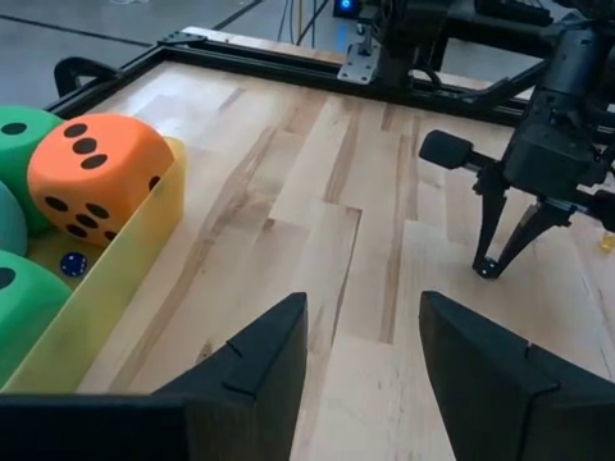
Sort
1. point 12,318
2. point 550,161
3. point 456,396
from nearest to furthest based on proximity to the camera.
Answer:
point 456,396
point 12,318
point 550,161

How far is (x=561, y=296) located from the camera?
0.36 meters

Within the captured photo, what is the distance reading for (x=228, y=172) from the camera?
456mm

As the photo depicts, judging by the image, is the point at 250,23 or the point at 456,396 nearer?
the point at 456,396

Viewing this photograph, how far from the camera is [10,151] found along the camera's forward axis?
314mm

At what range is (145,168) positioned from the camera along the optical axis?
322 mm

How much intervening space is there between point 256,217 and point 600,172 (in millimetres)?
287

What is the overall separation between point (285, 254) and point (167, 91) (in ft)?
1.17

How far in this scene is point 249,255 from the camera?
1.194 ft

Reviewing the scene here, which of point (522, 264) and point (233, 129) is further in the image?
point (233, 129)

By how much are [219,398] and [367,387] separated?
24.4 cm

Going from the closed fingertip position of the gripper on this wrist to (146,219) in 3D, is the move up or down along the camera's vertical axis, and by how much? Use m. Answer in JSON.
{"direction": "up", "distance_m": 0.028}

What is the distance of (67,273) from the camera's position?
33.0cm

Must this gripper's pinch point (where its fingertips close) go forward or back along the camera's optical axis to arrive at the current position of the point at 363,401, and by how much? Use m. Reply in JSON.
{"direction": "forward", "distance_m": 0.162}

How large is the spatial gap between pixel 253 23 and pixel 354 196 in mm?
3583

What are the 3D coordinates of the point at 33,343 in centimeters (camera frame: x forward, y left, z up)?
(21.5, 13.8, -5.8)

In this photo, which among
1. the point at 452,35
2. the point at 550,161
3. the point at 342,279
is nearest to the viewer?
the point at 550,161

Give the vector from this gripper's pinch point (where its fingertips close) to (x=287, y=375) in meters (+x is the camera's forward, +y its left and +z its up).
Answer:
(-0.031, 0.020, -0.007)

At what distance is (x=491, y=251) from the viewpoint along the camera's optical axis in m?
0.39

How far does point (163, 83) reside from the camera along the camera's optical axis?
60.9 centimetres

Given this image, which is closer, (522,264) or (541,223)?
(541,223)

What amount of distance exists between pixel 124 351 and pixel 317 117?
15.65 inches

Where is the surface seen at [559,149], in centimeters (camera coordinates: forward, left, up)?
(28.1, -17.7, 5.7)

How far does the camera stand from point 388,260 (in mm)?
373

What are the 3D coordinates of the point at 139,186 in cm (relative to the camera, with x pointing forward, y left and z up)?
(31.6, 12.5, 3.3)

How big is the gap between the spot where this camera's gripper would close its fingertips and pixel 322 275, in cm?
24.5

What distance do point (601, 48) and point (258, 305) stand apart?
316 millimetres
